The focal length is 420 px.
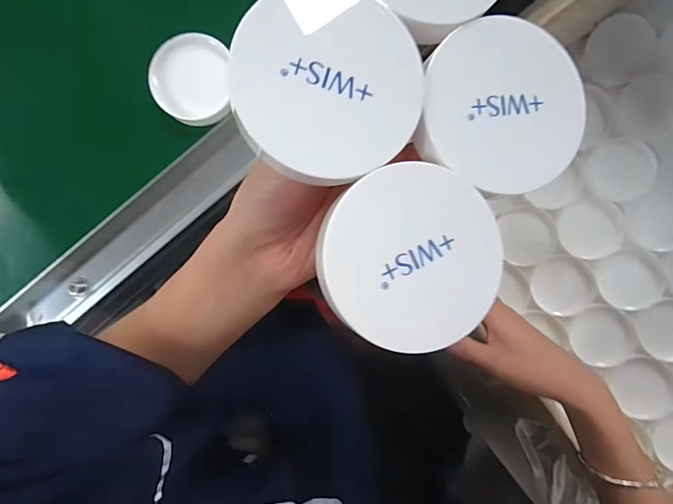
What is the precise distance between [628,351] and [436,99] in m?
0.511

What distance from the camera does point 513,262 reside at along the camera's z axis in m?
0.540

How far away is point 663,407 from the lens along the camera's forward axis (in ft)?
1.689

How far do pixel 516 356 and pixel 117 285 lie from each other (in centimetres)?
35.7

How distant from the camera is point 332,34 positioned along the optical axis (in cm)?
16.2

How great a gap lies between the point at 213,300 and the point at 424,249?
0.125 m

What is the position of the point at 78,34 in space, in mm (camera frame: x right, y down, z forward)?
(-341, -289, 556)

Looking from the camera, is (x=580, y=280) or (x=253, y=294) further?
(x=580, y=280)

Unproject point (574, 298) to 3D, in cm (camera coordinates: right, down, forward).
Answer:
(30.4, 5.9, 52.8)

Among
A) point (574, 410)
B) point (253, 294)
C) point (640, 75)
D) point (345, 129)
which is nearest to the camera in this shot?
point (345, 129)

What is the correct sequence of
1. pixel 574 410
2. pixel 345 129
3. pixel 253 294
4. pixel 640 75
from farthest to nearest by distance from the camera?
pixel 640 75 → pixel 574 410 → pixel 253 294 → pixel 345 129

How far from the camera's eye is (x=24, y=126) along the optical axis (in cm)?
52.0

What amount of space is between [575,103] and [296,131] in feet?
0.416

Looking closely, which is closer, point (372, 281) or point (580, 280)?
point (372, 281)

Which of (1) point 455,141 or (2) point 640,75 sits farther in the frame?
(2) point 640,75

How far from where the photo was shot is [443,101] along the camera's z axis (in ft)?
0.576

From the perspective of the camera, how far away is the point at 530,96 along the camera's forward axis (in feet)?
0.599

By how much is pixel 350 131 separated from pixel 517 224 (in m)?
0.440

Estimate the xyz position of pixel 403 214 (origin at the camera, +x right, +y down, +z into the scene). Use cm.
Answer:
(2.8, -1.6, 17.0)

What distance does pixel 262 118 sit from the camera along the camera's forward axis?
0.158 m

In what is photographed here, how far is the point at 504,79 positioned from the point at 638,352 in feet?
1.640

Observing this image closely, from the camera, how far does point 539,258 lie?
0.531m

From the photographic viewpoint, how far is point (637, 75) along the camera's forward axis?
1.597ft
